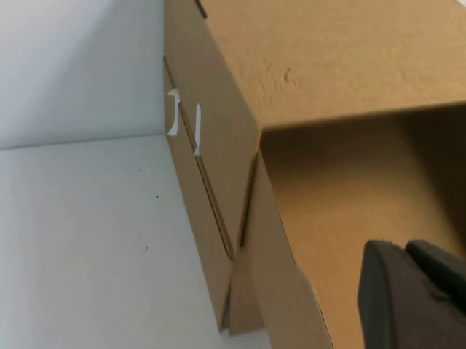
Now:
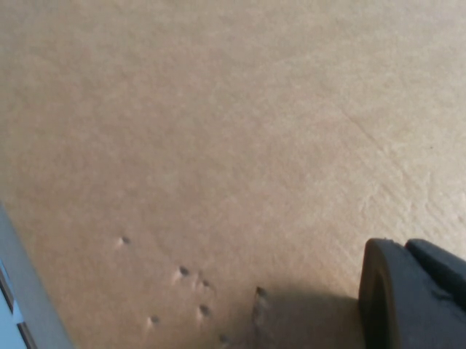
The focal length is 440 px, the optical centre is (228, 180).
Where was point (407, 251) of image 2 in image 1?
on the gripper
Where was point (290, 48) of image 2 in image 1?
[338, 28]
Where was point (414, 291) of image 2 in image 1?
on the gripper
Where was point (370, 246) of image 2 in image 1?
on the gripper
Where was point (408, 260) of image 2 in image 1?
on the gripper
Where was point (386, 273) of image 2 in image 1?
on the gripper
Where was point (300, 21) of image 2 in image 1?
[348, 20]
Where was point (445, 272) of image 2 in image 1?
on the gripper
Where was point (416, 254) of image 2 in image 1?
on the gripper
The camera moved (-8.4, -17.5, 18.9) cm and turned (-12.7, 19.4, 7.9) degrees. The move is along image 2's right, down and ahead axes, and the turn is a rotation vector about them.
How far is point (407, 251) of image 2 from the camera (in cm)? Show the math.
Same point in image 1: it moves with the camera, so can't triangulate
Depth: about 10.9 cm
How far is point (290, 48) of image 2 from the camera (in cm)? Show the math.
Same point in image 1: (338, 28)
Lens distortion: small
Without the rotation = (338, 28) rotated by (12.7, -19.4, -7.9) degrees = (159, -93)
Disparity in y = -93 - 48 = -141 px
Pixels from centre = -93 - 180 = -273 px
Depth = (focal length * move down - pixels from centre * move ahead) / disparity = (440 * (-17.5) - (-273) * 18.9) / (-141) = (-7700 - (-5159.7)) / (-141) = -2540.3 / (-141) = 18.0 cm
